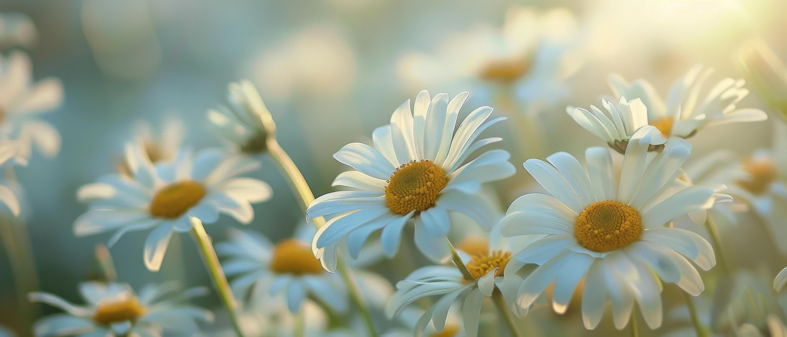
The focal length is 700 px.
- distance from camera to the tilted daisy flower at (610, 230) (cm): 15.5
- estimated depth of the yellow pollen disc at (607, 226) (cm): 15.6
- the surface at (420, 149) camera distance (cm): 18.4
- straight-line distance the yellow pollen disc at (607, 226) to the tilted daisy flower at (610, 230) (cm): 0.1
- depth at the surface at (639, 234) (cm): 15.8
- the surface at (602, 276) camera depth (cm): 15.0
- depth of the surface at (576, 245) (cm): 15.6
